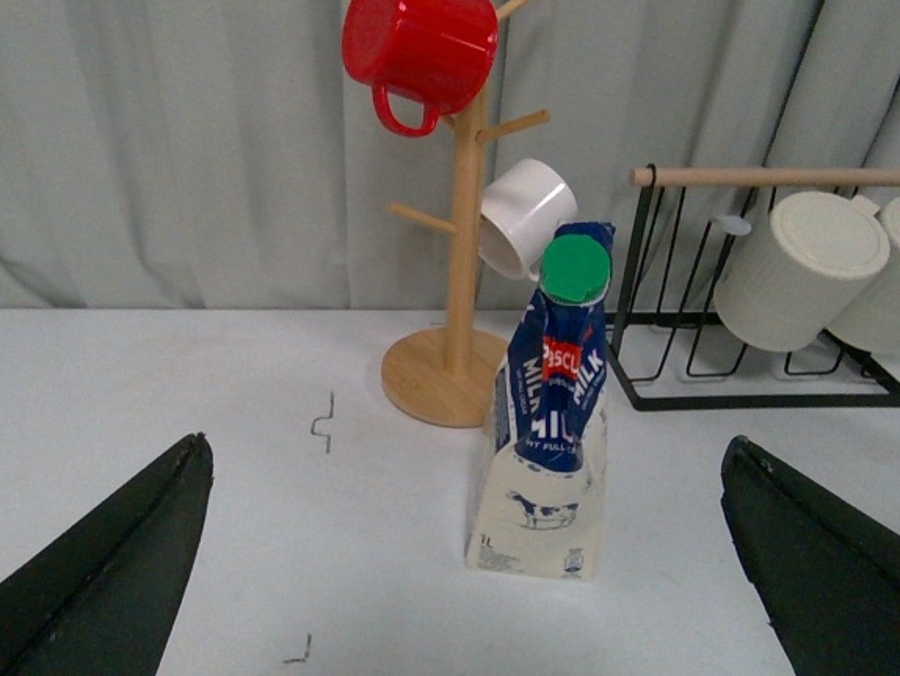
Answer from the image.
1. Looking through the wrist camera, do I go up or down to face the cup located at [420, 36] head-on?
up
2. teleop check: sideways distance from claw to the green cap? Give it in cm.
7.1 right
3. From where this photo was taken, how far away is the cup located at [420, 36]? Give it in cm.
34.5
